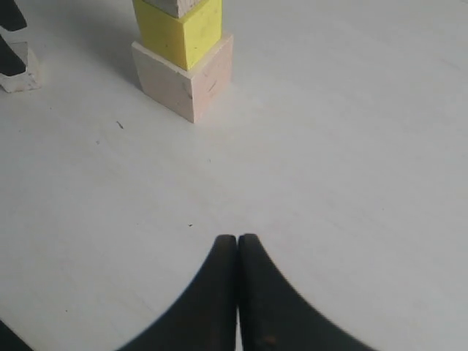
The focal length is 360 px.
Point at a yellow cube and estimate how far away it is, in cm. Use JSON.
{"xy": [183, 40], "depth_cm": 33.1}
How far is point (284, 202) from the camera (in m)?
0.39
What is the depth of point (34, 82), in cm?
43.6
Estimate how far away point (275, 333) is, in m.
0.07
